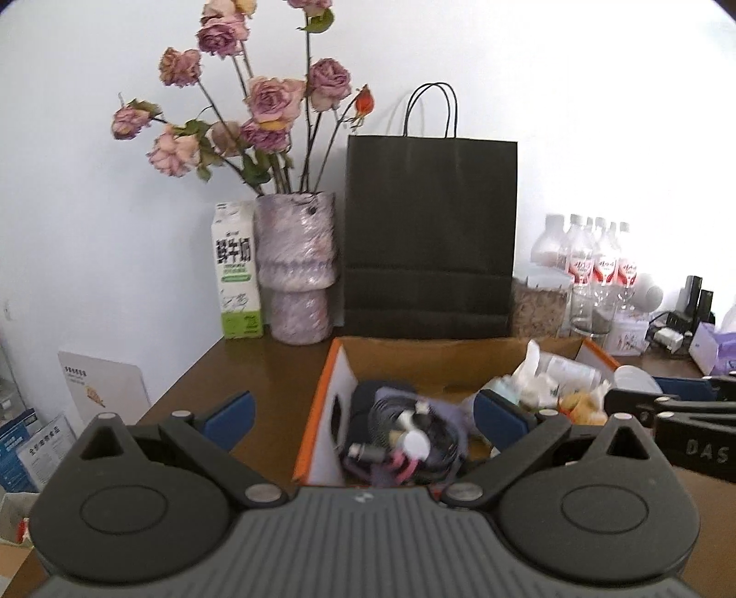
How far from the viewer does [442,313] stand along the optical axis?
0.514 metres

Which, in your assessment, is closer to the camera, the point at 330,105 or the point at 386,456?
the point at 386,456

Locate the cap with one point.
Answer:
(636,379)

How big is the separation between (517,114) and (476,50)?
0.462 feet

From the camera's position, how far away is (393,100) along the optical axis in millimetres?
515

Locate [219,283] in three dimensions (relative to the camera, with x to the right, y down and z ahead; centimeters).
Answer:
(-24.5, -4.2, 54.2)

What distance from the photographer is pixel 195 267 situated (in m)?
0.652

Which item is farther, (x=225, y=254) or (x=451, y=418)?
(x=225, y=254)

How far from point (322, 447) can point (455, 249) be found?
34.6 cm

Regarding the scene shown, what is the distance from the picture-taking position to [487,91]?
0.491m

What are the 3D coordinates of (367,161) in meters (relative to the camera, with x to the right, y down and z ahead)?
(0.004, -0.212, 0.467)

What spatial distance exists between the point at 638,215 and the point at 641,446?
71.3 cm

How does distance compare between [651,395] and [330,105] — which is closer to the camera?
[651,395]

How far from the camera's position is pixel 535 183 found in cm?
53.8

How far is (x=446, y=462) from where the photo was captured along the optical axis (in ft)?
0.892

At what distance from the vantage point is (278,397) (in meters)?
0.413

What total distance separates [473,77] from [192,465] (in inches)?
25.69

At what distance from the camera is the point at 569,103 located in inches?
18.68
